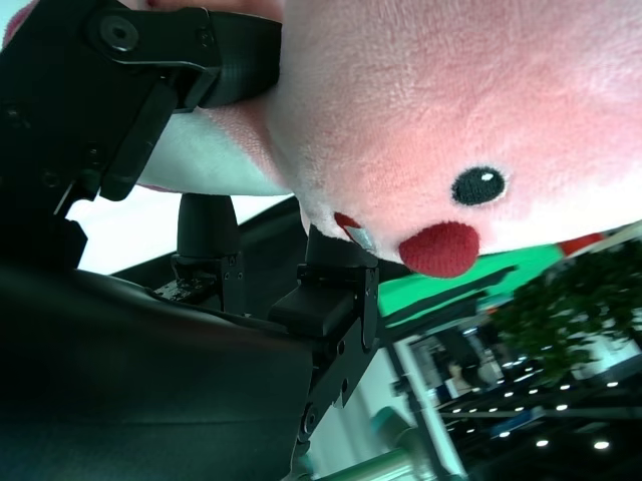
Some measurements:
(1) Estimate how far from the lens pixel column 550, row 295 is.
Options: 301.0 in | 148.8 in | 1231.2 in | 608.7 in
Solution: 148.8 in
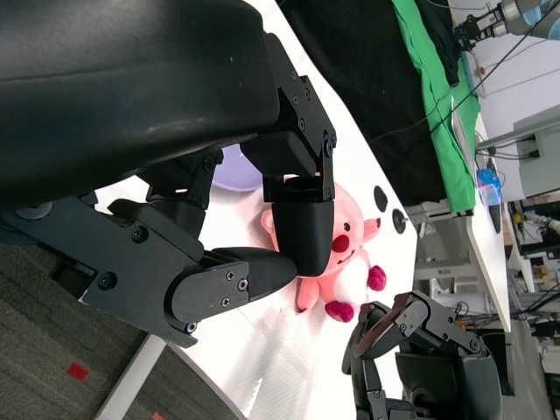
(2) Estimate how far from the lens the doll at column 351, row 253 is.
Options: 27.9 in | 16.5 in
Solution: 16.5 in
